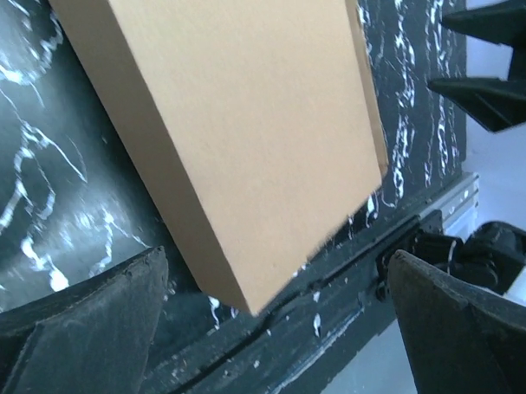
Prompt: How far to the left or right of where the gripper is pointing is the box seen at (231, 80)? Answer in a sentence.
Response: The sideways correction needed to align the end effector with the box seen at (231, 80) is 1.0 inches left.

Prompt: How far from the camera would you say the box seen at (231, 80) is? Answer in a sentence.
Response: The distance between the camera and the box seen at (231, 80) comes out to 8.4 inches.

